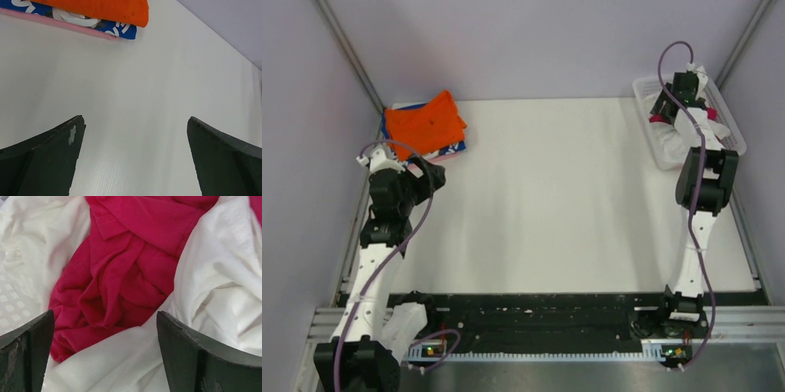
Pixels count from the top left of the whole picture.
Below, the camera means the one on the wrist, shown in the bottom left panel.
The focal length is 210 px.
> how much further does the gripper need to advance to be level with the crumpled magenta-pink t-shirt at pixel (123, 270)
It's 38 millimetres.
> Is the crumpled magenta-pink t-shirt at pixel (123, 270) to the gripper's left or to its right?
From what I can see, right.
